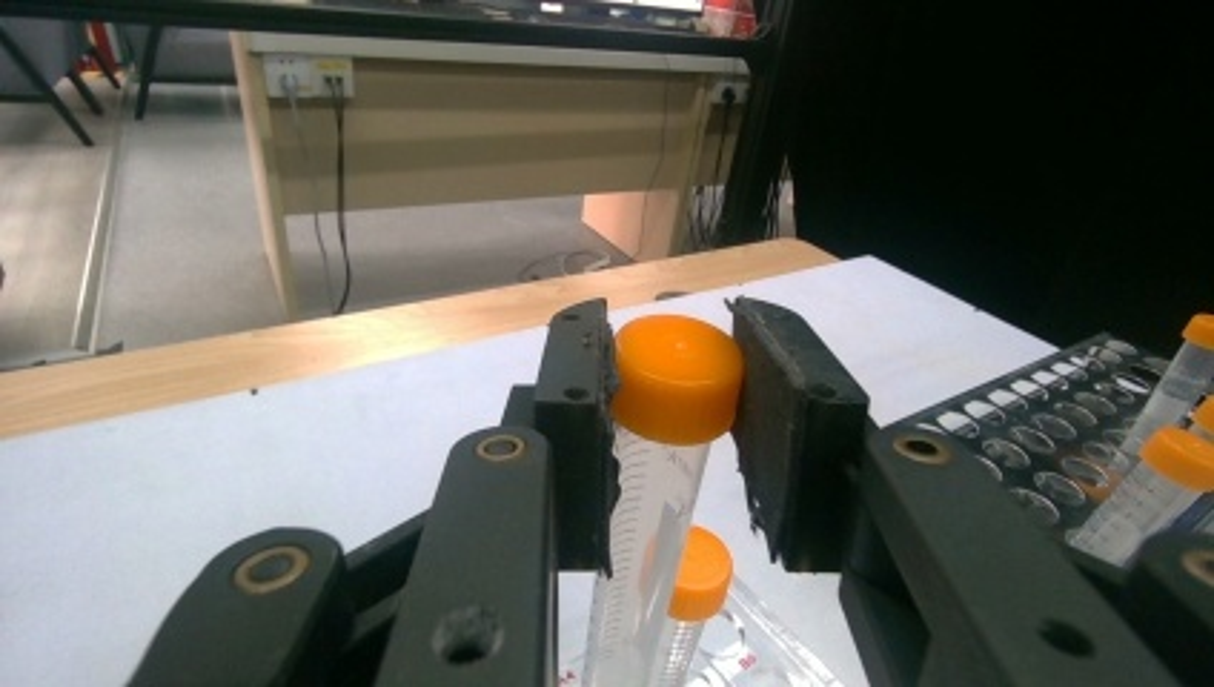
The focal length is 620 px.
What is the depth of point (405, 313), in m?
0.49
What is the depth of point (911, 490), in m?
0.07
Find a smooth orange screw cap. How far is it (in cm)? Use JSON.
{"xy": [1178, 450], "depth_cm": 20.2}
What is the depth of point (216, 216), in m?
2.18
